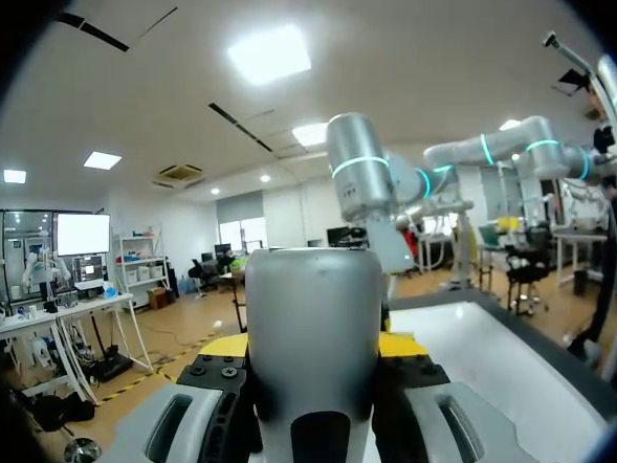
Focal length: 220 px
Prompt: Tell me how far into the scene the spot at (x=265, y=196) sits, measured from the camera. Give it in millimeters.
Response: Around 5413 mm.

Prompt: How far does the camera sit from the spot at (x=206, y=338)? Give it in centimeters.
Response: Maybe 219.9 cm.

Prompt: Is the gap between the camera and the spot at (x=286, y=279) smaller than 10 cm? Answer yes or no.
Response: Yes

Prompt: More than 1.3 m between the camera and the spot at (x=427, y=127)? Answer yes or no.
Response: Yes

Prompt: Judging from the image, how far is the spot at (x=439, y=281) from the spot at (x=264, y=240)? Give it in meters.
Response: Straight line: 4.008 m.

